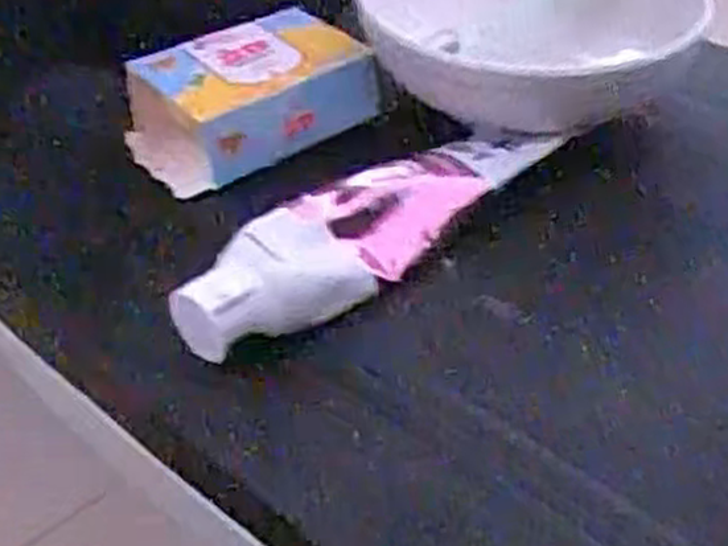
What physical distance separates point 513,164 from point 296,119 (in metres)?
0.103

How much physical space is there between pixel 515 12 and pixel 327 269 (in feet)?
0.693

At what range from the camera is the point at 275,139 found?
487 mm

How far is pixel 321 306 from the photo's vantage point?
0.405 meters

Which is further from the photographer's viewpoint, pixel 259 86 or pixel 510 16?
pixel 510 16

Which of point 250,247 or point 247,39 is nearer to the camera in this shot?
point 250,247

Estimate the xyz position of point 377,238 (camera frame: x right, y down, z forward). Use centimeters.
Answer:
(0.6, -1.4, 42.5)

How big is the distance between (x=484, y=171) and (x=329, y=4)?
0.137 m

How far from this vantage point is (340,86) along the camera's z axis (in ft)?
1.553

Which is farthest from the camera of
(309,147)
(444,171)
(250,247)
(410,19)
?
(410,19)

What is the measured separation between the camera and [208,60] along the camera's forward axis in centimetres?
50.3

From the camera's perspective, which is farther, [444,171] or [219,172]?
[219,172]

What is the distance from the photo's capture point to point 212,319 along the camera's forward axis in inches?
14.84

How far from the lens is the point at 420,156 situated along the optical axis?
0.452 m

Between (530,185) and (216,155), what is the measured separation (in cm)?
15.2

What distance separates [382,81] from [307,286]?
0.413 ft

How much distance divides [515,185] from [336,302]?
99 millimetres

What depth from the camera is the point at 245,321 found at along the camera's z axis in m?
0.384

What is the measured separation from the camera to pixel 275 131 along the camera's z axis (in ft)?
1.584

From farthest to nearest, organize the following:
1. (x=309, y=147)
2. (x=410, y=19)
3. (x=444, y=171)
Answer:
(x=410, y=19), (x=309, y=147), (x=444, y=171)

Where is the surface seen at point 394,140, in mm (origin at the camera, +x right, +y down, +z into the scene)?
(15, -64, 496)

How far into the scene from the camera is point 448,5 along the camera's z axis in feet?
1.766

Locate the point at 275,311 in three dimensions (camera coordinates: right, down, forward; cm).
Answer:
(-3.3, 1.5, 39.4)
